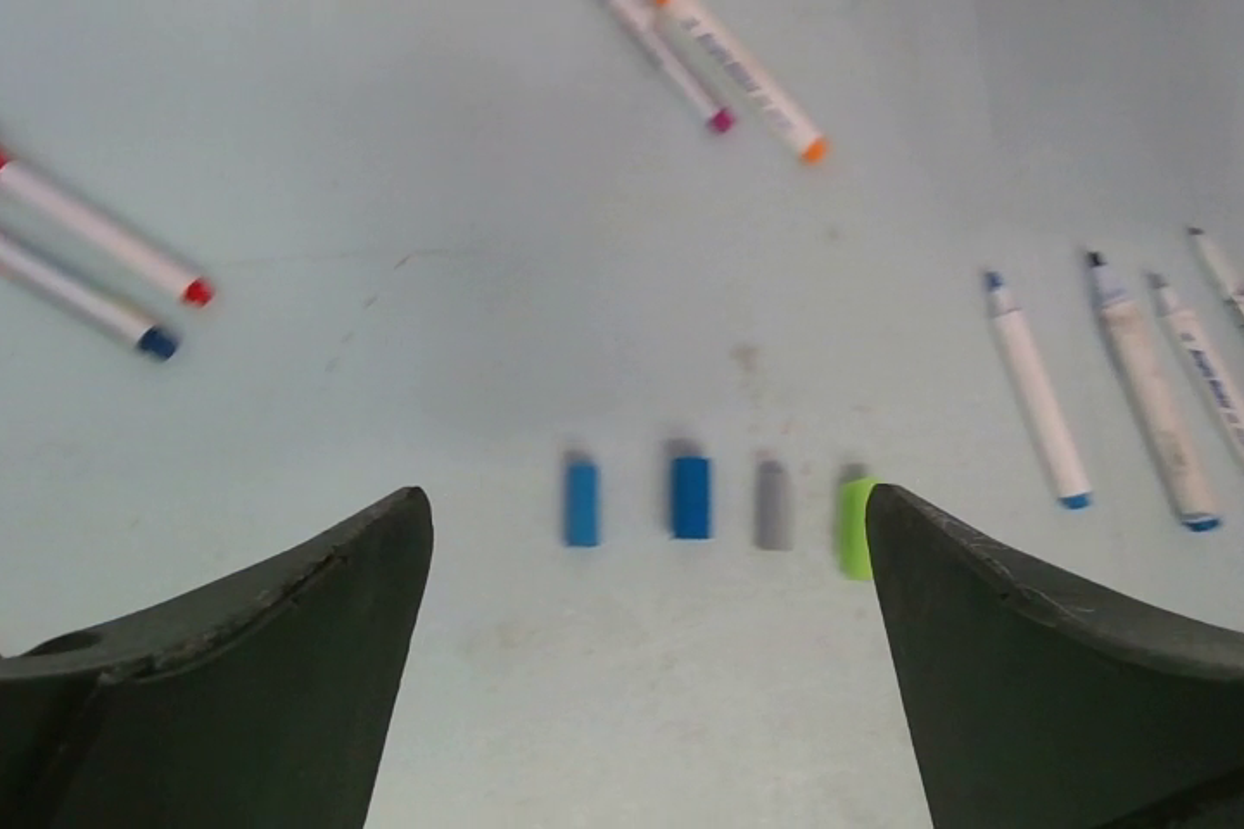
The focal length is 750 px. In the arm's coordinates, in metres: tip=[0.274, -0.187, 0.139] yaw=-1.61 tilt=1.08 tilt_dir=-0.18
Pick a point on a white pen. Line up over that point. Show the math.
White pen: pixel (1122, 318)
Where the gripper would land: (563, 526)
Offset right in the image: about 0.258 m
Offset up in the image: about 0.096 m
Image right, in the arm's axes = (cos(yaw), sin(yaw)) = (cos(-1.61), sin(-1.61)) = (-0.039, -0.999)
Image up, in the arm's axes = (-sin(yaw), cos(yaw)) = (0.999, -0.039)
Move = offset right * image right + offset up * image up = 0.258 * (-0.039, -0.999) + 0.096 * (0.999, -0.039) = (0.086, -0.261) m
Goal = tip + move = (0.274, -0.187) + (0.086, -0.261) = (0.360, -0.448) m
Distance to move = sqrt(0.086^2 + (-0.261)^2) = 0.275 m
Already lined up (within 0.02 m)? 0.275 >= 0.02, so no
